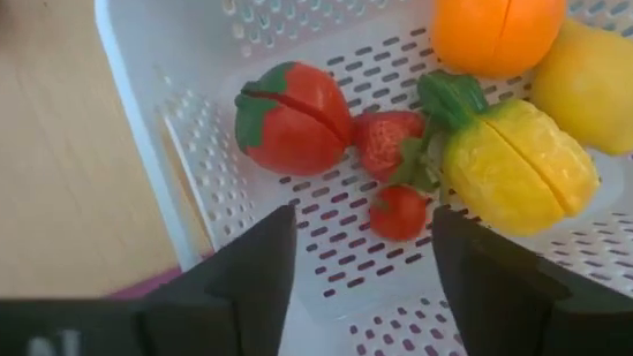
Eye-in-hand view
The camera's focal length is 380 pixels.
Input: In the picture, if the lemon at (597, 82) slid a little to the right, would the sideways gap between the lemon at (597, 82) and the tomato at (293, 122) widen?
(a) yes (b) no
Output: (a)
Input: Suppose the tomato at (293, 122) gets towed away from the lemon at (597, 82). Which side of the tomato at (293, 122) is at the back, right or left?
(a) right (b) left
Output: (a)
